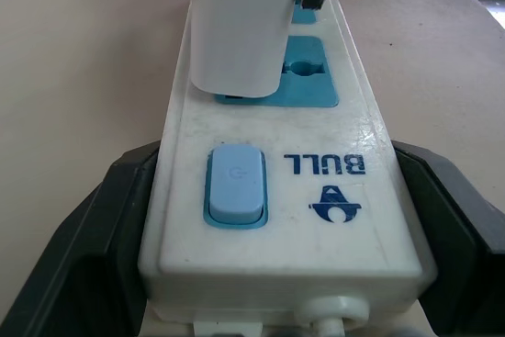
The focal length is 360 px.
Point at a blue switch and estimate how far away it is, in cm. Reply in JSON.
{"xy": [237, 185], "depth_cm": 7.5}
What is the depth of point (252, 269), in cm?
6.7
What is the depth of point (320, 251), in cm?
7.0
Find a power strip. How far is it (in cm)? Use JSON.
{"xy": [345, 112], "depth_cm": 9.5}
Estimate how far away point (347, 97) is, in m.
0.10
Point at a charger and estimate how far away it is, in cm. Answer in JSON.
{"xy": [241, 11], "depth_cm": 7.6}
